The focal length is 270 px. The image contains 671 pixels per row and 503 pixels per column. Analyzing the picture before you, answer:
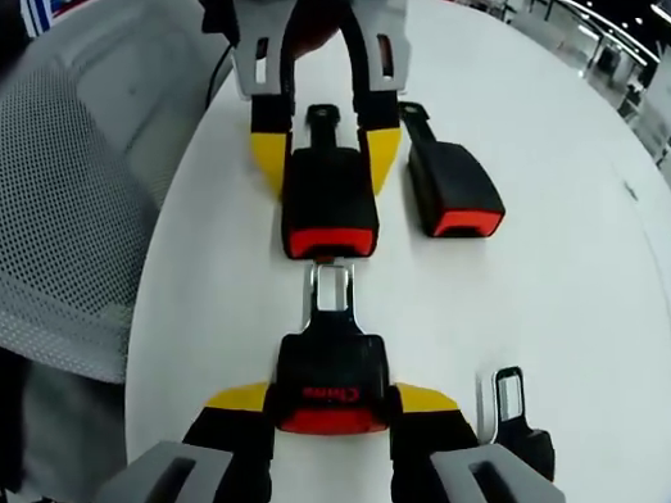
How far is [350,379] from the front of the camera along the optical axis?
0.340ft

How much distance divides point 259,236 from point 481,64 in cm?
49.3

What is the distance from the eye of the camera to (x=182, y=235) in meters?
0.16

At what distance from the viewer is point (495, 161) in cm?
21.5

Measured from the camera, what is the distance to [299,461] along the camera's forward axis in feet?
0.35

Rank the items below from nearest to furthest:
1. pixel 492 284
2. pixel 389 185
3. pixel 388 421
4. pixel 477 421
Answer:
1. pixel 388 421
2. pixel 477 421
3. pixel 492 284
4. pixel 389 185

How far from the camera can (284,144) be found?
0.482 feet

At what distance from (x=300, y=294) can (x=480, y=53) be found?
1.970 feet

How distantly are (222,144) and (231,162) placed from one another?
28mm

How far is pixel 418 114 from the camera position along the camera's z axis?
8.84 inches

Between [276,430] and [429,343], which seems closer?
[276,430]

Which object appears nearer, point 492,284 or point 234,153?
point 492,284

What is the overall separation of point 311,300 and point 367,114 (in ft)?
0.36

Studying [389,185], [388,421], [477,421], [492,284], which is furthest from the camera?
[389,185]

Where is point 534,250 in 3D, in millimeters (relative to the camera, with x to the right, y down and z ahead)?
(154, -1, 170)

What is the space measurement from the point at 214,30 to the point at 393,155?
14.0cm

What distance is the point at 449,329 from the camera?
0.14 metres

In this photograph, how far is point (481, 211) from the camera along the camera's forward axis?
14.4 centimetres

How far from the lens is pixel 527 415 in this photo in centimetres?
11.6

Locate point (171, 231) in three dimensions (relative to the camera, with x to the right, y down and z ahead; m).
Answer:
(-0.114, -0.014, 0.165)

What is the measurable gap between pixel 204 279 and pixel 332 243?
0.264 ft

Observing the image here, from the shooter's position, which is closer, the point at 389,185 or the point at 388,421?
the point at 388,421

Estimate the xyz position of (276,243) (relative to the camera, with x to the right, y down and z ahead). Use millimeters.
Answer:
(-36, -5, 164)
